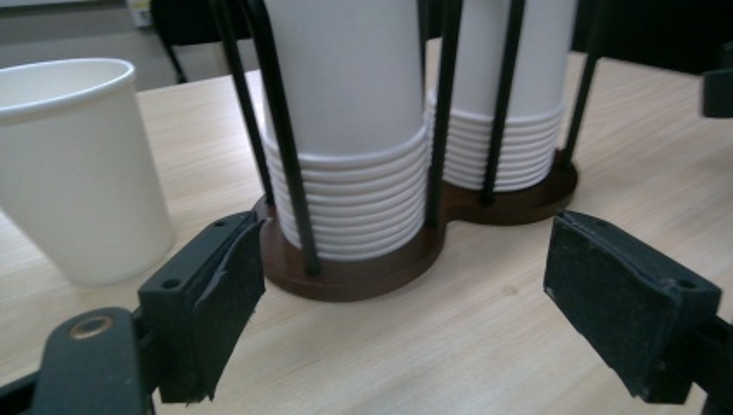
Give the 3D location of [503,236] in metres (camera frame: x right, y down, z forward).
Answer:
(0.074, 0.015, 0.201)

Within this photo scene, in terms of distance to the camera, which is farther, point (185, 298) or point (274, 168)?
point (274, 168)

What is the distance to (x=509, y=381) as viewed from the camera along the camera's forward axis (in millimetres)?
136

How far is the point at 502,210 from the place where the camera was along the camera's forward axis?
7.99 inches

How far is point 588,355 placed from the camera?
5.63 inches

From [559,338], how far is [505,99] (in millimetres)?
106

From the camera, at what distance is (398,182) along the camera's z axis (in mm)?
159

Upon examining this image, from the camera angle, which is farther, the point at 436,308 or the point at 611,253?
the point at 436,308

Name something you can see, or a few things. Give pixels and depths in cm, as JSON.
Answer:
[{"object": "single cup", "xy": [76, 173], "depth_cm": 14.6}]

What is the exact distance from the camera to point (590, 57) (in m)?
0.196

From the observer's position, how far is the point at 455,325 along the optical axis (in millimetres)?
157

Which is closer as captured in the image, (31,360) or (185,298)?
(185,298)

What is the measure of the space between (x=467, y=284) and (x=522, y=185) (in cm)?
7.4

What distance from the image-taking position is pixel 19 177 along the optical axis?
0.138 m

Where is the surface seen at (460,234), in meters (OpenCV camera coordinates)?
(0.051, 0.014, 0.204)

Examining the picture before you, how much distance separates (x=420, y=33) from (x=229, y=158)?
19.3 centimetres

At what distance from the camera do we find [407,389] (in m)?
0.135

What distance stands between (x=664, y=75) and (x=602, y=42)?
30.5 cm
